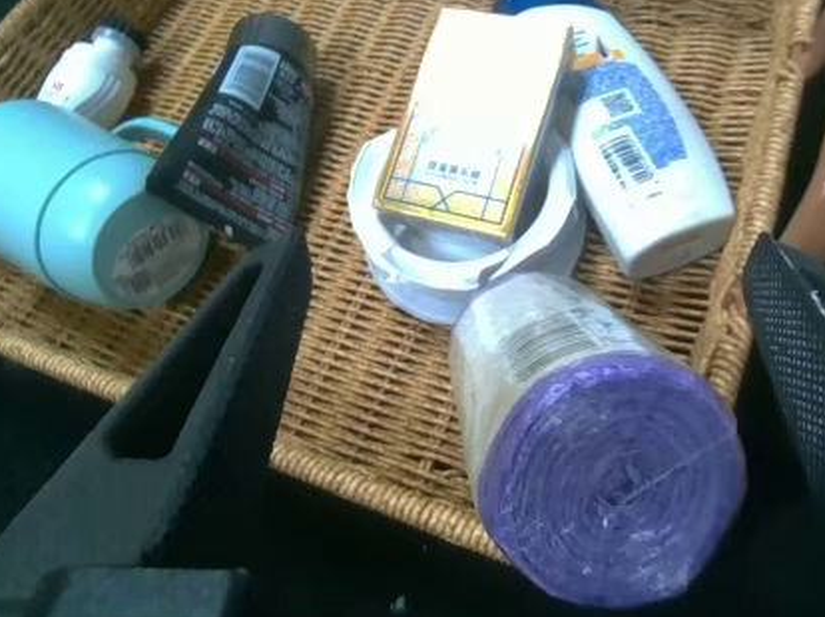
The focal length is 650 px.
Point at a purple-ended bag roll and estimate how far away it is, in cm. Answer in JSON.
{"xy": [604, 454], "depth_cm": 14.2}
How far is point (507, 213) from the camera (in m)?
0.25
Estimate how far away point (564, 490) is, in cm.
14.2
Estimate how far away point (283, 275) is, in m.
0.11
